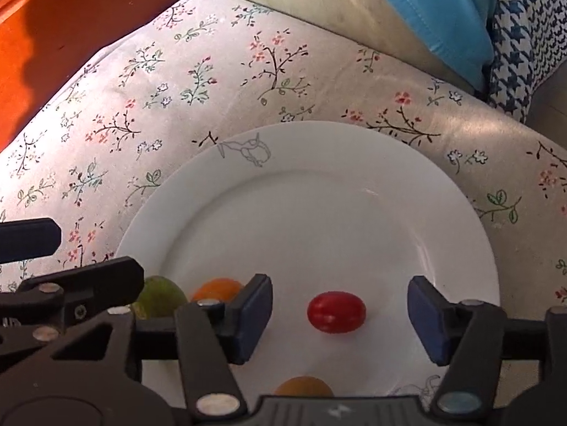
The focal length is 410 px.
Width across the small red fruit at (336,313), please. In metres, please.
Around 0.026 metres
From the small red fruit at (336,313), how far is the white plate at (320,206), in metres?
Around 0.066 metres
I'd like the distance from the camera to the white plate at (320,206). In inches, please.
Around 8.7 inches
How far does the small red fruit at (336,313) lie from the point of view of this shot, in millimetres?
Around 171 millimetres
